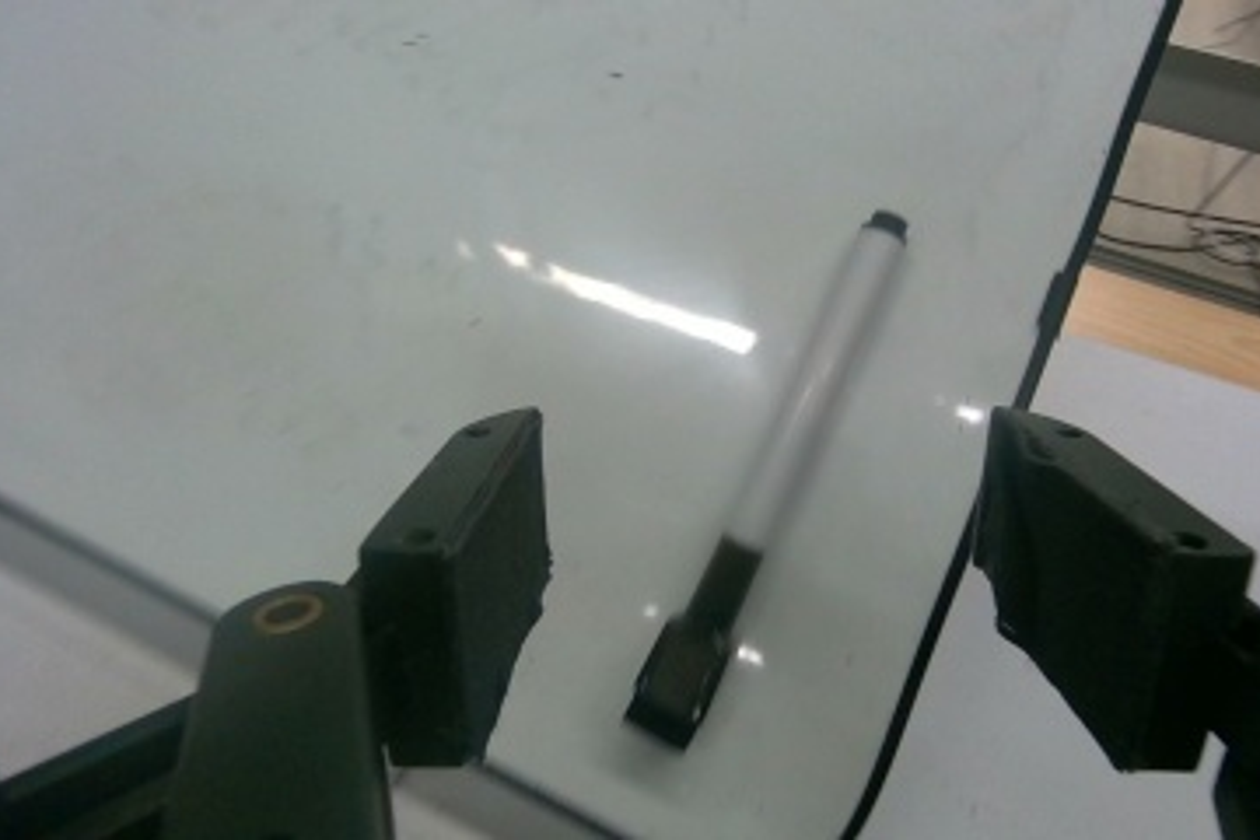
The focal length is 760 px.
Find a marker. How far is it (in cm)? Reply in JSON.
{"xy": [677, 677], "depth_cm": 15.6}
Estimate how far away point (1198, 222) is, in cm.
159.0
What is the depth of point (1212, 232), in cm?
157.5
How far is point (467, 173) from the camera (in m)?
0.189
